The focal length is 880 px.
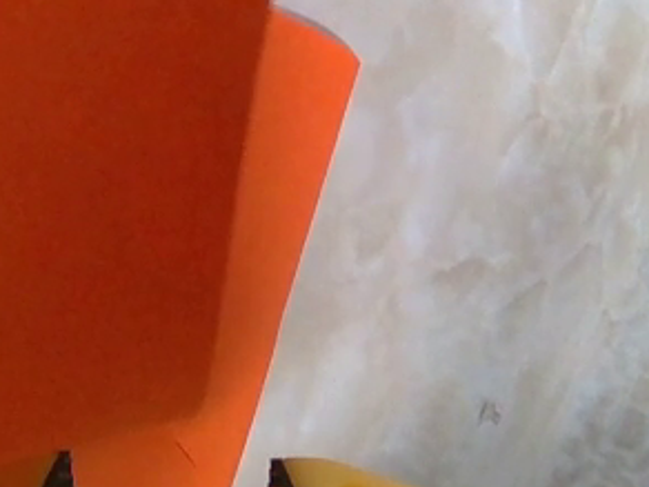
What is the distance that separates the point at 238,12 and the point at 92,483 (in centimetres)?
5.4

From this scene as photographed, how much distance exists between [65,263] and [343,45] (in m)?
0.048

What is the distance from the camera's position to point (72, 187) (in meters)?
0.080

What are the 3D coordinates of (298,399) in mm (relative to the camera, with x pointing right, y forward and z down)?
(-4, 132, 23)

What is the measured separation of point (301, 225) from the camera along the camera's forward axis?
11.6 cm

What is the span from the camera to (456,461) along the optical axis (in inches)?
7.75

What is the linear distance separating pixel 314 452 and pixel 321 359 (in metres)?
0.017

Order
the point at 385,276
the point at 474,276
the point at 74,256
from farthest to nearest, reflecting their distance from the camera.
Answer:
the point at 474,276, the point at 385,276, the point at 74,256

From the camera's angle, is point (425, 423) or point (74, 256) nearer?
point (74, 256)

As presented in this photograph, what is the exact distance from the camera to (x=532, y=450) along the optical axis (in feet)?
0.788

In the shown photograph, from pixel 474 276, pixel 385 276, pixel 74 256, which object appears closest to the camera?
pixel 74 256

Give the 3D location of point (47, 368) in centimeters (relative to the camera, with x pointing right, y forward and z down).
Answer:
(-2.7, 8.4, 1.2)

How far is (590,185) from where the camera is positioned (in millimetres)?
209

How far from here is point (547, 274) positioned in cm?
20.6

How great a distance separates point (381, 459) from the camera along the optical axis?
16.4 centimetres

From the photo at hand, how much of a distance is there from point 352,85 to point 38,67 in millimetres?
52

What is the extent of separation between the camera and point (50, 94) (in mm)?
75

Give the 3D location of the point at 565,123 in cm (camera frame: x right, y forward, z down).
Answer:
(4.7, 18.5, -2.4)

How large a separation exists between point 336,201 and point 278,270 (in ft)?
0.047

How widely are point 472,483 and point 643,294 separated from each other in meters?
0.103

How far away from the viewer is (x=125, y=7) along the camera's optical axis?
75 mm
